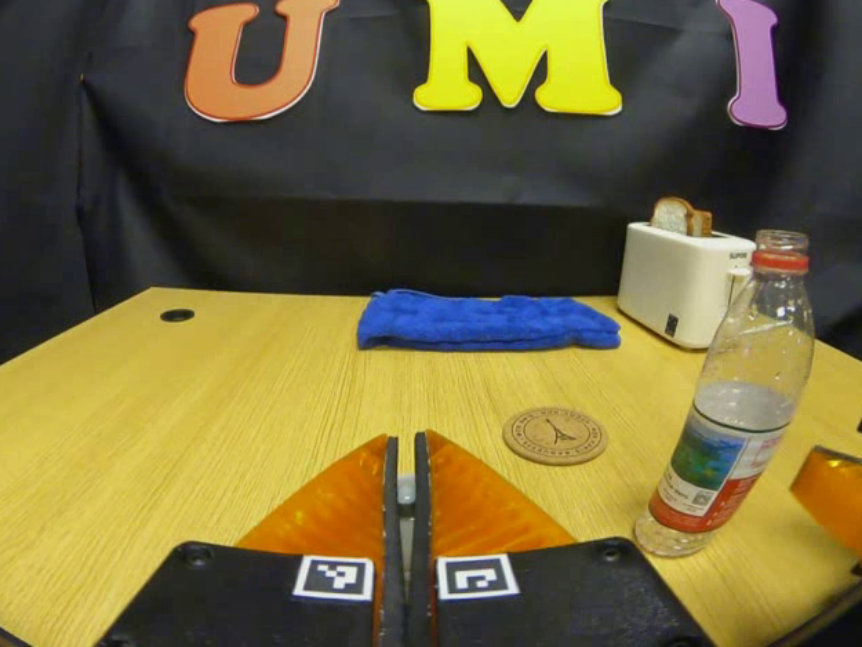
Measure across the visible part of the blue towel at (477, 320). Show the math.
True size: about 33.0 cm
Opposite edges: (360, 318), (617, 324)
Size in pixels = sqrt((617 - 360)^2 + (324 - 318)^2) = 257 px
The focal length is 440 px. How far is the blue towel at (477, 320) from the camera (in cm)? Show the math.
Distance = focal length * true size / size in pixels = 440 * 33.0 / 257 = 56.5 cm
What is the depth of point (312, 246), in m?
0.703
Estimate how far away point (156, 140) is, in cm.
69.2
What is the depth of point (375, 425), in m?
0.343
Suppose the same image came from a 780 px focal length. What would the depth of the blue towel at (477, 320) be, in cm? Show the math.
Distance = focal length * true size / size in pixels = 780 * 33.0 / 257 = 100.2 cm
